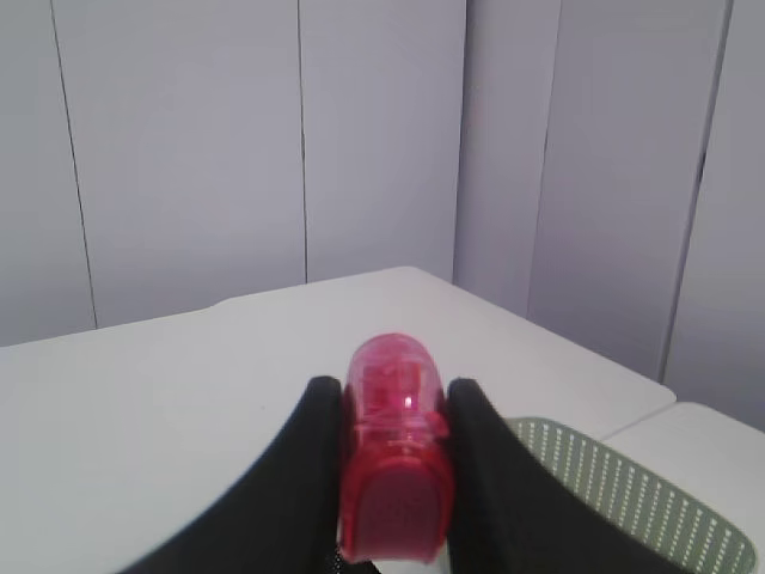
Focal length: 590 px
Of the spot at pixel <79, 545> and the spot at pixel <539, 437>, the spot at pixel <79, 545> is lower.
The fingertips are 0.308 m off the table.
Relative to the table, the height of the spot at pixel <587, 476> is 0.055 m.
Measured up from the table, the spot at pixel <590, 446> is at 0.081 m.
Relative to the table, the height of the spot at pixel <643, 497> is 0.069 m.
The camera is 0.375 m above the table.
